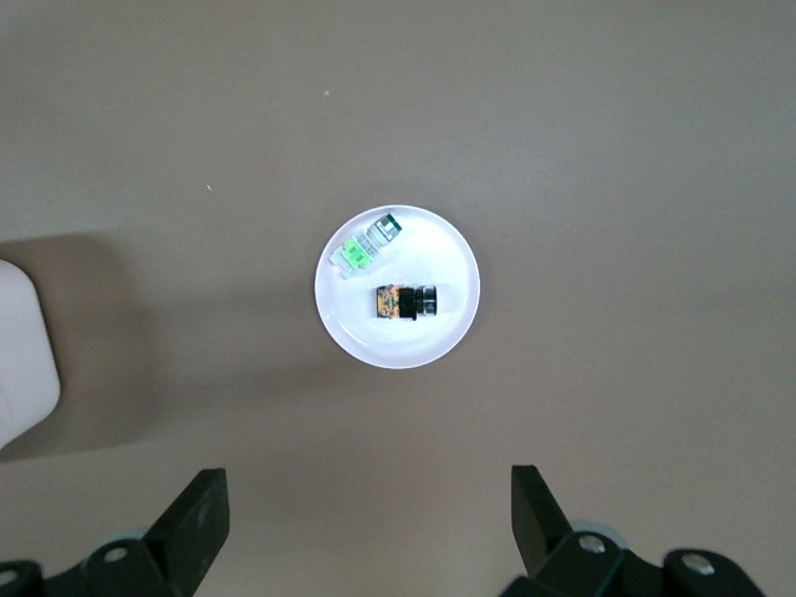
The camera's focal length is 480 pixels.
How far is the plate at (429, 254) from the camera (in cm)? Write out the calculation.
Actual size ≈ 18.5 cm
Edge pixels: (315, 287), (479, 287)
Size in the image = 479 - 315 = 164 px
Depth = focal length · actual size / size in the image = 480 · 18.5 / 164 = 54.1 cm
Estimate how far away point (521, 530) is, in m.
0.14
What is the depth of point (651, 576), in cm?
10.0
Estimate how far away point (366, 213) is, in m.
0.52
